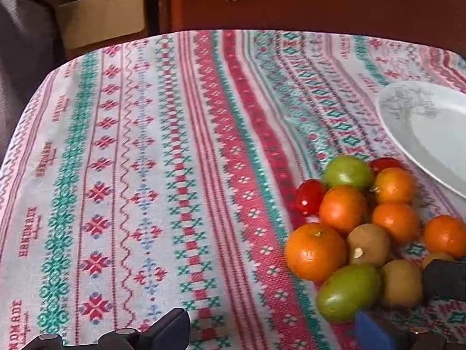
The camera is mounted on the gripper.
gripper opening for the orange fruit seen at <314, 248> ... 3.2 centimeters
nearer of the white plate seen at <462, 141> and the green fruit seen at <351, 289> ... the green fruit
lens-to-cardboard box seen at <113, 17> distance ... 38.3 centimeters
